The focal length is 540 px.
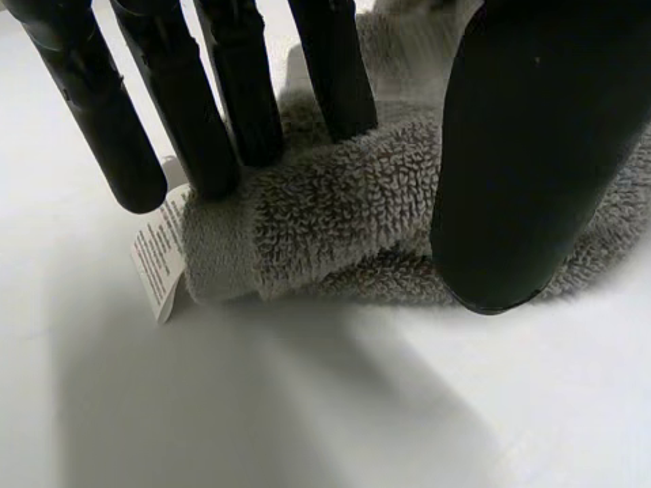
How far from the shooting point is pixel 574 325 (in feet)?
0.553

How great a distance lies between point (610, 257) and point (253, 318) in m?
0.119

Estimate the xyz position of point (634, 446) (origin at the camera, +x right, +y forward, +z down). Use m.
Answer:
(0.081, 0.142, 0.053)

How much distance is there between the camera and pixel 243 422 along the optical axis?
0.151m

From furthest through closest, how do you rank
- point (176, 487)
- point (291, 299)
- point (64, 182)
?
point (64, 182) → point (291, 299) → point (176, 487)

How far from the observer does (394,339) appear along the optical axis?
6.60 inches

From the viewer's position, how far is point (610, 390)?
0.154 meters

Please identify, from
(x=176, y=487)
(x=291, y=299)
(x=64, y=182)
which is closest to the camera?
(x=176, y=487)

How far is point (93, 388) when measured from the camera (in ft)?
0.528

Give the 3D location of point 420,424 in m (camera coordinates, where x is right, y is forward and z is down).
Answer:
(0.026, 0.148, 0.050)

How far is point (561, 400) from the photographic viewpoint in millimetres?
152

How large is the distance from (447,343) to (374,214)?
0.162 ft

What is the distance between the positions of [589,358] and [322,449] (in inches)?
3.30

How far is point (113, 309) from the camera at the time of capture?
0.184m

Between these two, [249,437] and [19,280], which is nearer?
[249,437]

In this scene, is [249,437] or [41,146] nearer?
[249,437]

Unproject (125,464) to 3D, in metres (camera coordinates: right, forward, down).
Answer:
(-0.054, 0.143, 0.059)

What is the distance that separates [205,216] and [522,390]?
4.04 inches

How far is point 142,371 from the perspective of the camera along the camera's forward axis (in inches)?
6.45

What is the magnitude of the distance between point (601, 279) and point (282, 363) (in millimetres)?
110

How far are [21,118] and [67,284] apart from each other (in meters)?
0.194

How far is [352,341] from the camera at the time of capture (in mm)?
167

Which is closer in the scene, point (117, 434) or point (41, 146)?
point (117, 434)
